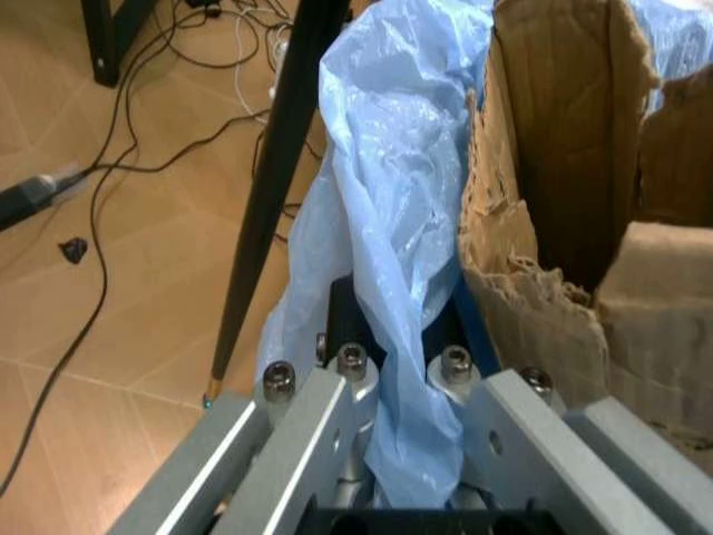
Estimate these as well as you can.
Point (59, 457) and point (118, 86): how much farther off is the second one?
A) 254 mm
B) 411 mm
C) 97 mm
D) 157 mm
B
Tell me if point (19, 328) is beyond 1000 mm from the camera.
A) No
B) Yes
A
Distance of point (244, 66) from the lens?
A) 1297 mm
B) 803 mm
A
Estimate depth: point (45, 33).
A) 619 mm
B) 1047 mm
B
